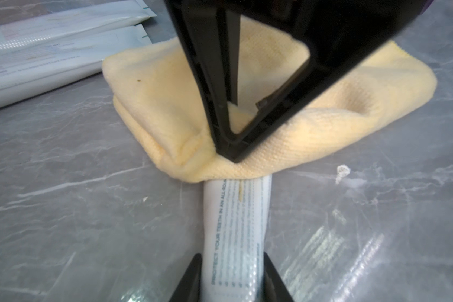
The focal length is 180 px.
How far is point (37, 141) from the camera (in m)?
0.136
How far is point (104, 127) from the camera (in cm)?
13.9
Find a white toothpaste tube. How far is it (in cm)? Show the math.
Position in the image: (15, 76)
Opposite edges: (52, 42), (66, 84)
Size in the image = √((66 − 52)² + (84 − 42)²) = 44 px
Physical size ≈ 3.7 cm
Depth = focal length × physical size ÷ size in the image = 180 × 3.7 ÷ 44 = 15.1 cm
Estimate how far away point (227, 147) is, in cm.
9.6
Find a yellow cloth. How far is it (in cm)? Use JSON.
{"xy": [389, 85], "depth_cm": 11.0}
